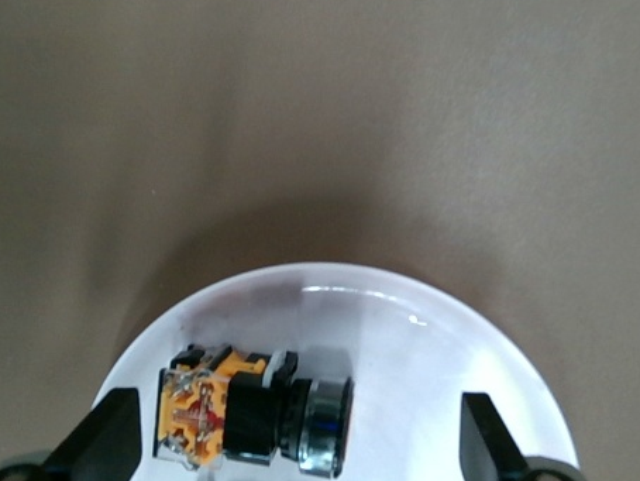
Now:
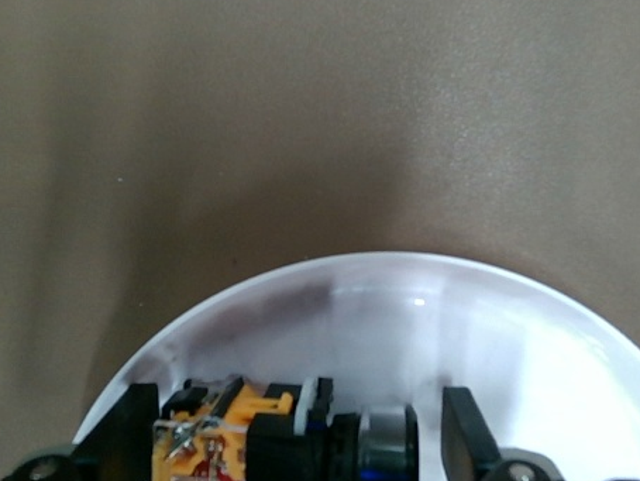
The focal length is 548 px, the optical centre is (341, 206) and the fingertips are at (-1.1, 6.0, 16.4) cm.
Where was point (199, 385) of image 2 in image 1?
[199, 348]
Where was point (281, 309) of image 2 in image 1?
[264, 298]
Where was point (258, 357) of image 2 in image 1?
[245, 332]
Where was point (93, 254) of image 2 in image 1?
[133, 246]
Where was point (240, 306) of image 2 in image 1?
[234, 293]
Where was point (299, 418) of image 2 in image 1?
[266, 376]
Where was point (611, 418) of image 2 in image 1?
[501, 399]
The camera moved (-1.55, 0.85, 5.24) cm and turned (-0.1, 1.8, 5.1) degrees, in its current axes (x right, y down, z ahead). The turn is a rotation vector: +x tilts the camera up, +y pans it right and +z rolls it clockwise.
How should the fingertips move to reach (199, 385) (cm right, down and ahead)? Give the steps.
Same point in image 1: (199, 348)
Lens distortion: small
Corrected for the turn = (199, 348) rotated by (0.1, -1.8, -5.1) degrees = (194, 361)
Parallax in y = 361 - 385 = -24 px
Pixels from centre = 361 - 206 = 155 px
Depth = (focal length * move down - pixels from centre * move ahead) / parallax = (548 * 0.85 - 155 * 5.24) / (-24) = (465.8 - 812.2) / (-24) = -346.4 / (-24) = 14.4 cm
Right of the camera = (x - centre x) * depth / focal length = (199 - 341) * 14.4 / 548 = -3.7 cm
Down from the camera = (y - centre y) * depth / focal length = (385 - 206) * 14.4 / 548 = 4.7 cm
From the fingertips = (right, down, depth) - fingertips = (-3.7, 4.7, 14.4) - (-1.1, 6.0, 16.4) = (-2.6, -1.3, -2.0) cm
Between the fingers? maybe
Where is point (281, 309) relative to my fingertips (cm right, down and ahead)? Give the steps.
Same point in image 1: (264, 298)
Lens distortion: small
Corrected for the turn = (264, 298) rotated by (0.1, -1.8, -5.1) degrees = (255, 305)
Parallax in x = 255 - 281 = -26 px
Pixels from centre = 255 - 341 = -86 px
Depth = (focal length * move right - pixels from centre * move ahead) / parallax = (548 * (-1.55) - (-86) * 5.24) / (-26) = (-849.4 - (-450.64)) / (-26) = -398.76 / (-26) = 15.3 cm
Right of the camera = (x - centre x) * depth / focal length = (281 - 341) * 15.3 / 548 = -1.7 cm
Down from the camera = (y - centre y) * depth / focal length = (309 - 206) * 15.3 / 548 = 2.9 cm
From the fingertips = (right, down, depth) - fingertips = (-1.7, 2.9, 15.3) - (-1.1, 6.0, 16.4) = (-0.6, -3.1, -1.1) cm
Between the fingers? no
